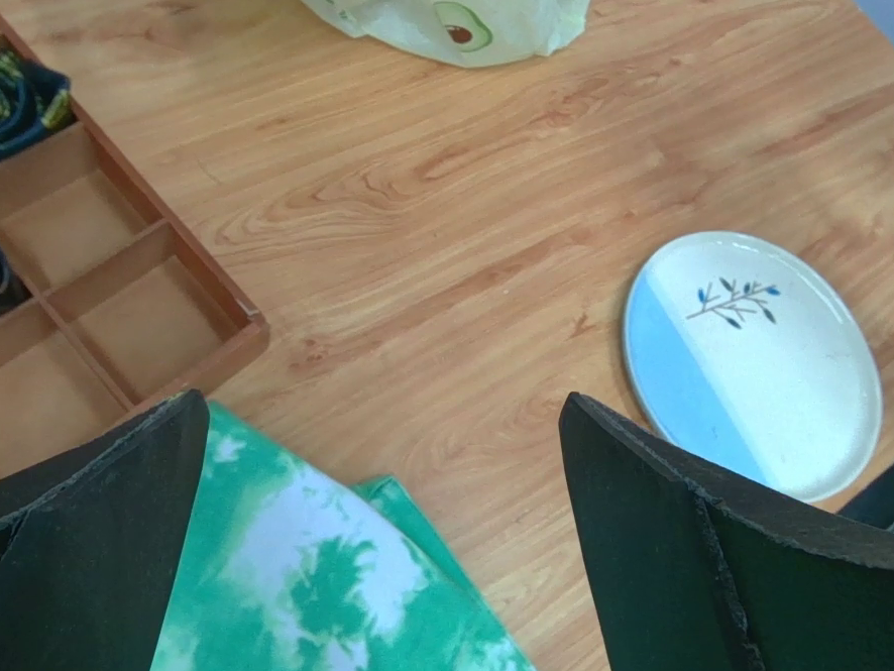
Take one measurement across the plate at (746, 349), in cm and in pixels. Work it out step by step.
True size ≈ 20.9 cm
Edge pixels: (628, 302), (881, 414)
Size in the image = √((881 - 628)² + (414 - 302)²) = 277 px
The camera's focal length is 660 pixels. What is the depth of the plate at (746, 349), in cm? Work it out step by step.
Depth = focal length · true size / size in the image = 660 · 20.9 / 277 = 49.8 cm
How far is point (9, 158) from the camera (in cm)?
37.9
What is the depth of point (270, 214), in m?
0.456
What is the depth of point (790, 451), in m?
0.462
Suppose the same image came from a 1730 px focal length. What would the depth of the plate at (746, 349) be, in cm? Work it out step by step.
Depth = focal length · true size / size in the image = 1730 · 20.9 / 277 = 130.5 cm
